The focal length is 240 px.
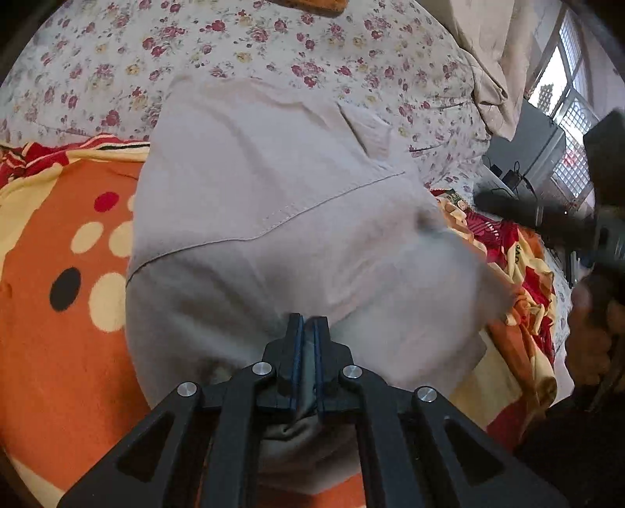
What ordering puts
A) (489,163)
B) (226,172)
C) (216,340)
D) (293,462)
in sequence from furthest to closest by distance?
(489,163)
(226,172)
(216,340)
(293,462)

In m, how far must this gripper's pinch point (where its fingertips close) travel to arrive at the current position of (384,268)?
0.054

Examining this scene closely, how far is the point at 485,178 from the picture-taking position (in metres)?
0.589

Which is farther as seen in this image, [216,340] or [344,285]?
[344,285]

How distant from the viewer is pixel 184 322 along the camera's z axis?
0.092 metres

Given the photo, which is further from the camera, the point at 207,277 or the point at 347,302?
the point at 347,302

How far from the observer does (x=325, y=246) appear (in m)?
0.129

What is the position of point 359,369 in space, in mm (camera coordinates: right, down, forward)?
(16, 37, 76)

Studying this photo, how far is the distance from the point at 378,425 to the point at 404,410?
16 mm

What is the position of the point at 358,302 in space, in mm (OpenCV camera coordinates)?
(24, 22, 126)

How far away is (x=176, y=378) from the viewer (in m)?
0.083

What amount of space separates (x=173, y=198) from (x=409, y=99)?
57.0 cm

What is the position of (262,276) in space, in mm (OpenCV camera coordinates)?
(-24, 7, 114)

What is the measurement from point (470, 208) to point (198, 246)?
1.887 ft

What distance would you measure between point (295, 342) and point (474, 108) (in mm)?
859

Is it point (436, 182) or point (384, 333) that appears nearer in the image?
point (384, 333)

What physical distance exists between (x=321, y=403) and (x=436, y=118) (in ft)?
2.207

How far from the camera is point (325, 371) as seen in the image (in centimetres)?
7.7

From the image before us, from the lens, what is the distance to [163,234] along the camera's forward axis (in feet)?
0.344

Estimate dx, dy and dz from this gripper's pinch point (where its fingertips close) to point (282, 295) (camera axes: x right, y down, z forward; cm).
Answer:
(-1.5, -1.9, -1.5)

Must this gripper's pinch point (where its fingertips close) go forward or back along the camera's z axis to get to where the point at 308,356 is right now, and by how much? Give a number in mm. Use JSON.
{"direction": "back", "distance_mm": 38}

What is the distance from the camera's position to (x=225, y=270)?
0.107 meters

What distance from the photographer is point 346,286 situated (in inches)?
5.07

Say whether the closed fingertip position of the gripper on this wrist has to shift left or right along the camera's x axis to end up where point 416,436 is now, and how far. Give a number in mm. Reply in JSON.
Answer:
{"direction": "right", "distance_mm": 32}

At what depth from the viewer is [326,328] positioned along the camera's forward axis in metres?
0.104

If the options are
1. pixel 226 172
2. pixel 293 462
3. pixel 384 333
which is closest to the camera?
pixel 293 462

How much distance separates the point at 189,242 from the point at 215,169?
5.9 cm
